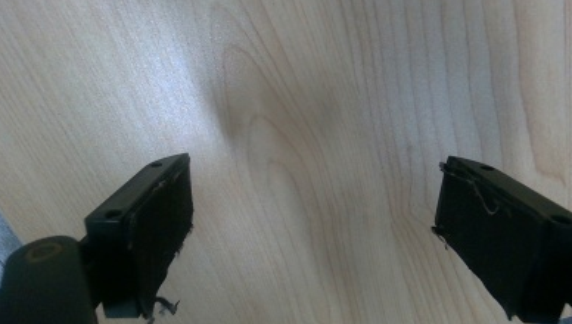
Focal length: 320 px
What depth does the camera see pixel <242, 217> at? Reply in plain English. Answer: I'd say 14.9 cm.
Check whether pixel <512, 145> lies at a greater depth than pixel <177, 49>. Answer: yes
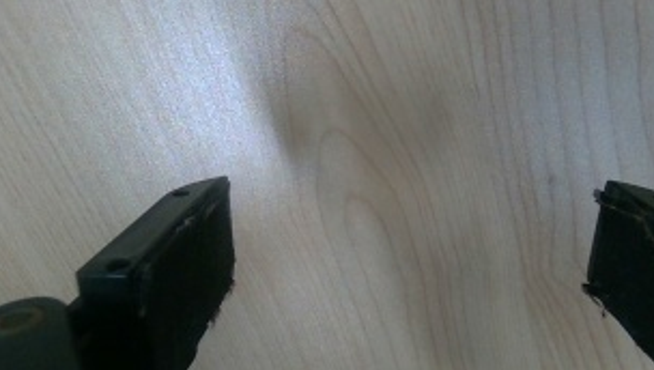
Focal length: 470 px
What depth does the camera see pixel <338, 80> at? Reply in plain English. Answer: I'd say 13.0 cm.
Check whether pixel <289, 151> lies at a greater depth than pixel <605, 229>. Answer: yes
